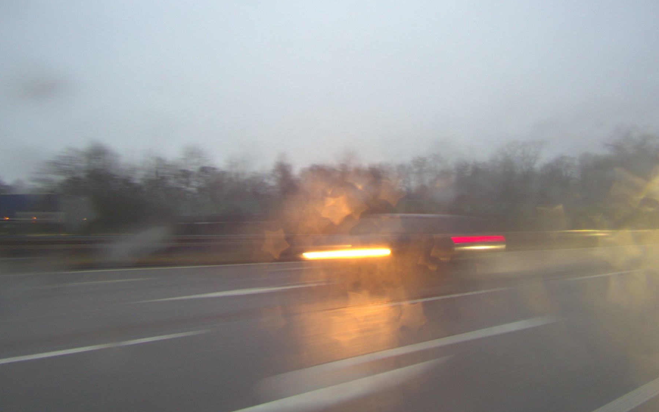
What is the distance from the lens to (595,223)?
19.0 meters

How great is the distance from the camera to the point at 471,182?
35642 mm

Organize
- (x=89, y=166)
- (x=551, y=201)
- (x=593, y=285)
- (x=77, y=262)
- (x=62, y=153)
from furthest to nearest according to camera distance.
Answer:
1. (x=89, y=166)
2. (x=62, y=153)
3. (x=551, y=201)
4. (x=77, y=262)
5. (x=593, y=285)

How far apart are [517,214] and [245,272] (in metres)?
13.0

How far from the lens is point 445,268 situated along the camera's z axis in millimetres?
8575

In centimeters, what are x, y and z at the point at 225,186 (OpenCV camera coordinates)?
(-1187, -220, 4161)

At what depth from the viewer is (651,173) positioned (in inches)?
1170

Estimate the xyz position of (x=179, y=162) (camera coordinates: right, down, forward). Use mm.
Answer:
(-15826, -4449, 38492)

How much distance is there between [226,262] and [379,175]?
3226 centimetres

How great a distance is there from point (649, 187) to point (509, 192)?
1097 centimetres

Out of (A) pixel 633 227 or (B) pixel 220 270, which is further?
(A) pixel 633 227

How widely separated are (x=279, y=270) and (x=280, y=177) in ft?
115

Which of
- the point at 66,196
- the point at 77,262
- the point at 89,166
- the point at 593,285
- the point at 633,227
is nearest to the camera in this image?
the point at 593,285

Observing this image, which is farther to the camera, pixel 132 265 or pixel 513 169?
pixel 513 169

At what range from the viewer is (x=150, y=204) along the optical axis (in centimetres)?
2730

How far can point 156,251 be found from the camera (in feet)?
32.8

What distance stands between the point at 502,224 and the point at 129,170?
118ft

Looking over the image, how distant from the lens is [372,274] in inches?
315

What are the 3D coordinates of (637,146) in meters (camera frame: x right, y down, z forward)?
(26.35, -4.88, 30.97)

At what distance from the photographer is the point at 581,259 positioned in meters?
11.2

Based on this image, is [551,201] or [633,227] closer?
[551,201]

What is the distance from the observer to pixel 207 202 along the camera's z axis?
39290 millimetres

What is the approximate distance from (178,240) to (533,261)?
32.6ft
